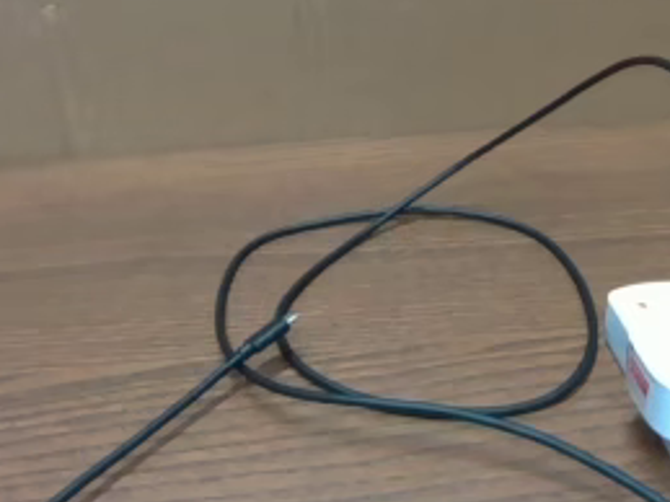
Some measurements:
**Order the point at [203, 47] and the point at [89, 247] by distance to the camera: which is closest? Tell me briefly.**
The point at [89, 247], by the look of it.

**Compute the depth of the point at [335, 373] in camera coordinates. Tell me briefly.**
I'd estimate 398 mm.

**Is distance camera to the point at [371, 182] smaller than 300 mm? True or false?**
False.

**From where this photo was taken, how far away is the point at [435, 389]? Tell me briefly.**
About 384 mm from the camera.

**What's the distance to the point at [466, 99] from the camera position? Tell me briefly.**
It's roughly 620 mm from the lens.

